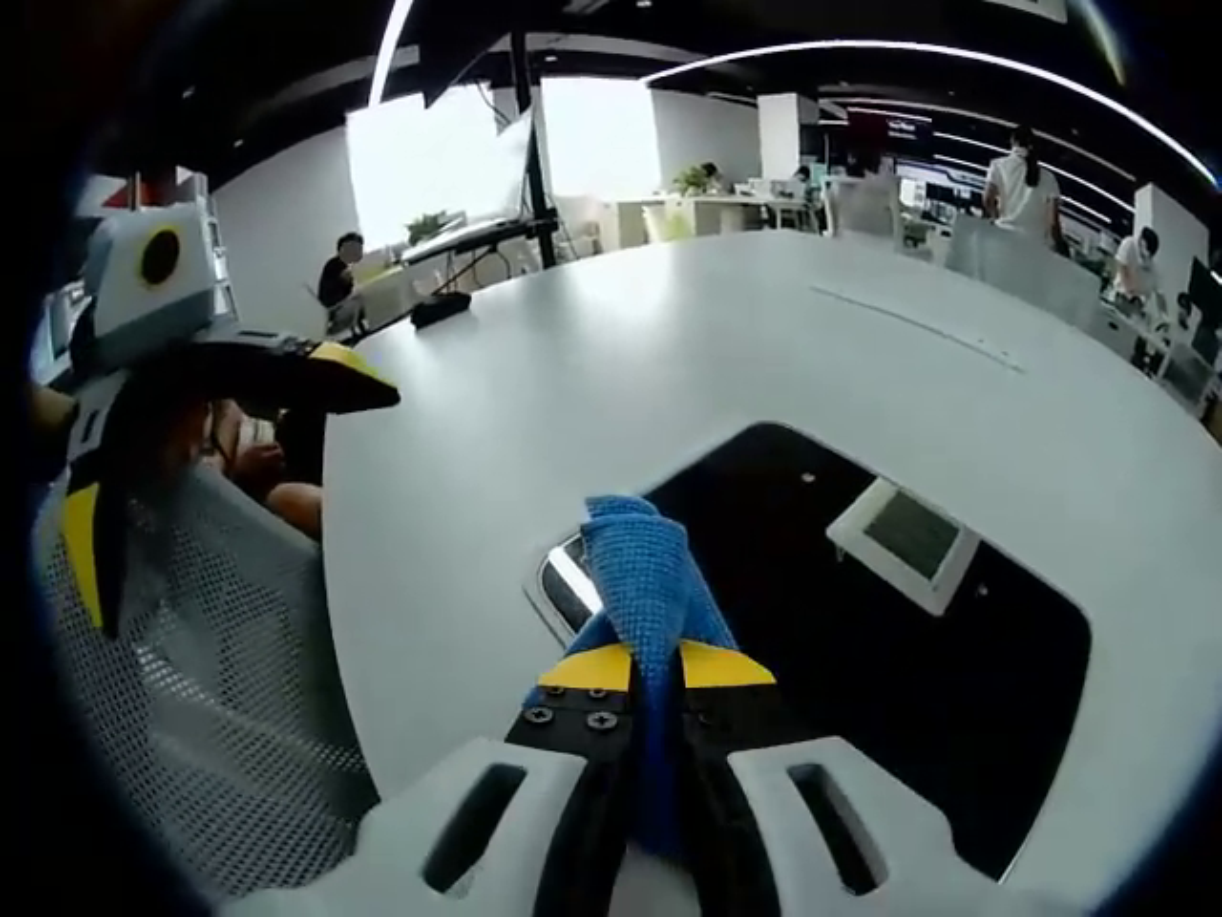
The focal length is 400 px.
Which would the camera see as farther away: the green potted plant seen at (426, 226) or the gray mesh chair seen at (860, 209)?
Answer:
the green potted plant
